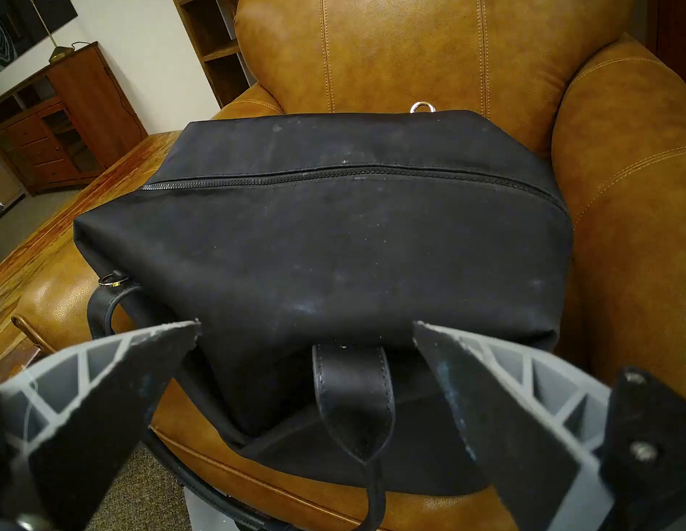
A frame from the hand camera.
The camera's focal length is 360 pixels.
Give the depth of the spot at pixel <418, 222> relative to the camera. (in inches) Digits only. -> 7.7
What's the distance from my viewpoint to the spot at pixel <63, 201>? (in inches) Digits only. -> 101.0
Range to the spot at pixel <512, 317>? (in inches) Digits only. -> 6.1
